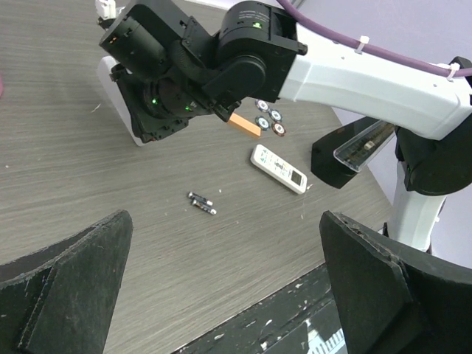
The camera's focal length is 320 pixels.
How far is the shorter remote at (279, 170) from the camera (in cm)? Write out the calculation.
True span ≈ 13.8 cm
Edges: (252, 151), (306, 188)
Span in pixels = √((306 - 252)² + (188 - 151)²) = 65 px
Distance from the camera = focal length × true span / span in pixels = 320 × 13.8 / 65 = 67.9 cm
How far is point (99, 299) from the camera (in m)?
0.108
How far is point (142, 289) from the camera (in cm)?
40.8
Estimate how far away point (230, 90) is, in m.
0.282
